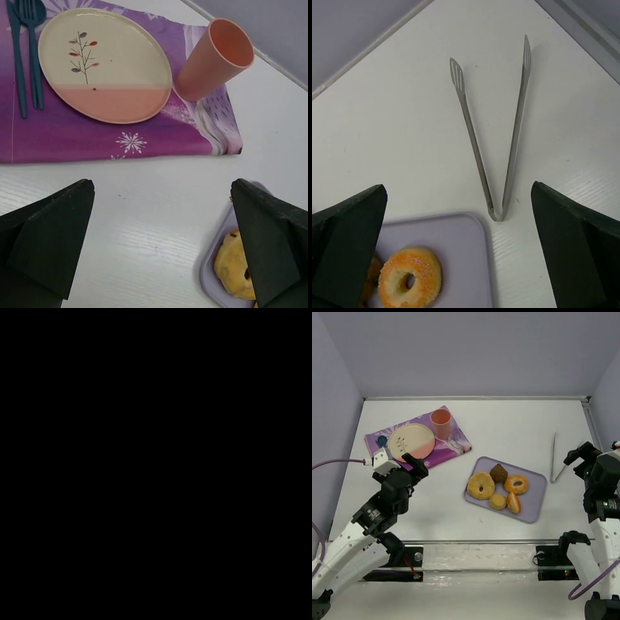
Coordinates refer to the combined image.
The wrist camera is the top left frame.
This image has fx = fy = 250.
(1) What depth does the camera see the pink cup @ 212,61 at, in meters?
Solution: About 0.355 m from the camera.
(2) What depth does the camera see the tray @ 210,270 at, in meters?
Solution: About 0.364 m from the camera.
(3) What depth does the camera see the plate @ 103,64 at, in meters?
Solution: About 0.398 m from the camera.
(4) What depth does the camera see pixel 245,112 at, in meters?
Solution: About 0.521 m from the camera.
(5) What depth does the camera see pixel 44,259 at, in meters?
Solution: About 0.095 m from the camera.
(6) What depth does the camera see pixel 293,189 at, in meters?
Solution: About 0.507 m from the camera.
